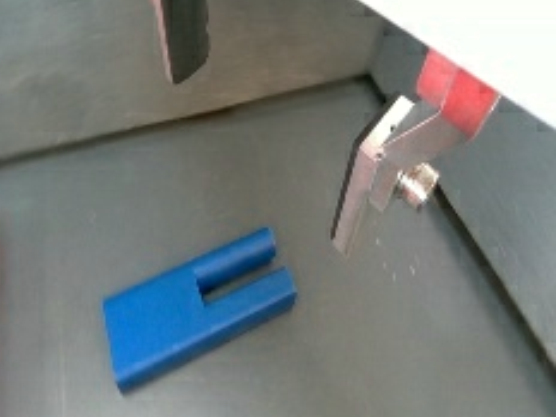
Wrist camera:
how long the blue block is?
Answer: roughly 4 inches
